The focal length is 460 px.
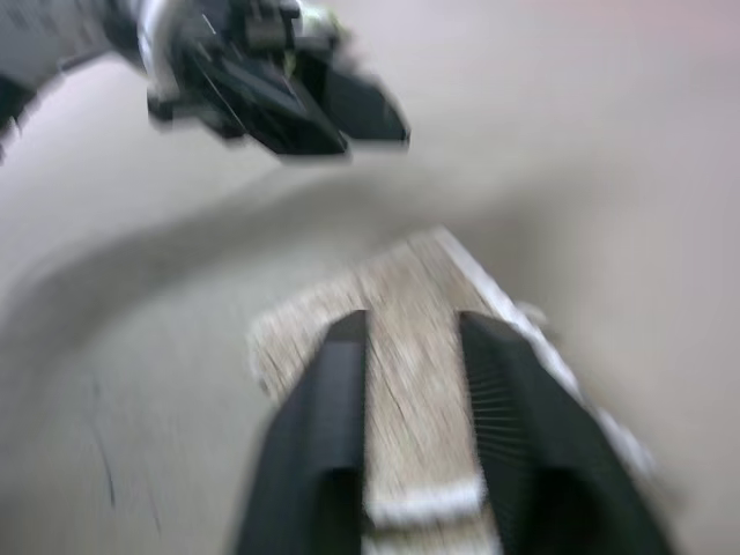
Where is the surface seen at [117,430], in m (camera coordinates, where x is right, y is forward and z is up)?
(-0.132, 0.242, -0.081)

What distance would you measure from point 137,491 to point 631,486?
0.749 feet

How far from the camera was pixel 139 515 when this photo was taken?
8.36 inches

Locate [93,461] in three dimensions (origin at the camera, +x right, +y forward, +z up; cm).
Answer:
(-14.0, 23.4, -9.5)

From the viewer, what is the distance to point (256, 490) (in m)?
0.061

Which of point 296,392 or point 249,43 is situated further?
point 249,43

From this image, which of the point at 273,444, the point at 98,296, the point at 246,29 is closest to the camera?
the point at 273,444

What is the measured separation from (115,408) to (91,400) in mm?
18

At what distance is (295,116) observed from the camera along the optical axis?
0.572 ft

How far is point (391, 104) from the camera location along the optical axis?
7.11 inches

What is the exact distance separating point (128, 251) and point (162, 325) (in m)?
0.083

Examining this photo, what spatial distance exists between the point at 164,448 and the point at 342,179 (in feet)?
0.676

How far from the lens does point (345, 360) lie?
7.6cm

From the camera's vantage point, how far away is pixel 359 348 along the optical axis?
0.080m

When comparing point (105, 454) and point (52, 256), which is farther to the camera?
point (52, 256)

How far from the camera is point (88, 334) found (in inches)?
11.35

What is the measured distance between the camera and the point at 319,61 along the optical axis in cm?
21.0
